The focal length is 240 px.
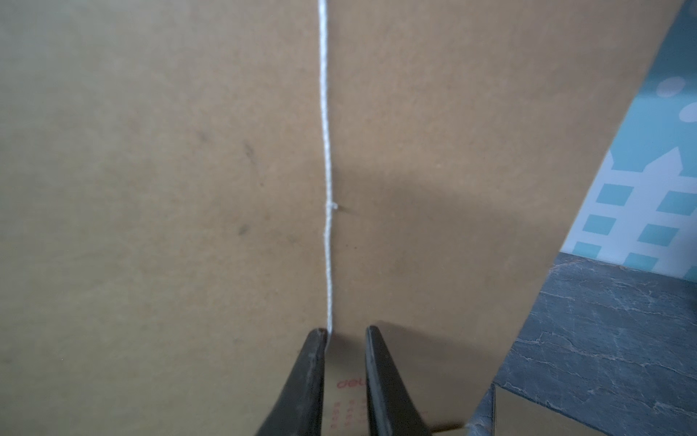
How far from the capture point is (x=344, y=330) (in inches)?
3.85

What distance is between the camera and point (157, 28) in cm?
5.0

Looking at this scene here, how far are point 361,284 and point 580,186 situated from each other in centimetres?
8.5

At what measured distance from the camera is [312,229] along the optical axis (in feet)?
0.250

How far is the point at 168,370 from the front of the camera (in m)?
0.092

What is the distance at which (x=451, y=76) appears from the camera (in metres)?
0.065

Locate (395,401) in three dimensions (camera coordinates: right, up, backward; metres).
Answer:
(0.014, -0.047, -0.064)

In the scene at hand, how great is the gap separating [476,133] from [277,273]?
0.075 meters

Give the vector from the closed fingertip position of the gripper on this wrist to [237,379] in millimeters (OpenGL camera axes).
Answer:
(-45, -15, -7)

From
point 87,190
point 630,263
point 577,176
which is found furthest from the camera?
point 630,263

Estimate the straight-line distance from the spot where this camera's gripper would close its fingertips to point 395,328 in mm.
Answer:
23

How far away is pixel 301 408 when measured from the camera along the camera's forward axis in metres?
0.062

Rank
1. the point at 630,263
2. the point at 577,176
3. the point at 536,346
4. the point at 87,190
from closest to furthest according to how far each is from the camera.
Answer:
the point at 87,190, the point at 577,176, the point at 536,346, the point at 630,263

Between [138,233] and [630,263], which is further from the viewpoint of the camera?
[630,263]

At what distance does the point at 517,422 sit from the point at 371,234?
0.294 m

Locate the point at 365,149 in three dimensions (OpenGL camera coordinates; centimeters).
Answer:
(0.6, 1.6, -6.9)

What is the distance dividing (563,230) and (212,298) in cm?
13.2

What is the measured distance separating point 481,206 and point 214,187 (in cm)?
8.5

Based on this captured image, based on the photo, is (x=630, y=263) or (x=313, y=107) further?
(x=630, y=263)

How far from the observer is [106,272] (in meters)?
0.071

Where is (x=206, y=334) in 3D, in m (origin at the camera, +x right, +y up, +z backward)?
(-0.049, -0.041, -0.087)

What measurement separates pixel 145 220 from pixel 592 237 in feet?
1.817

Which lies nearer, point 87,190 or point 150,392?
point 87,190

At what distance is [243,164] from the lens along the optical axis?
65 mm

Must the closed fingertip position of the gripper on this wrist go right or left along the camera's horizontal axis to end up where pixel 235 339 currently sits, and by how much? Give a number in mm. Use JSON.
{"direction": "left", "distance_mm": 41}

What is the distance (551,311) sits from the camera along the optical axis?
1.059 ft

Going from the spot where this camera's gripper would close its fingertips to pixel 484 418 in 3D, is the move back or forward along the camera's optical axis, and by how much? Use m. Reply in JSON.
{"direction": "forward", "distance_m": 0.155}
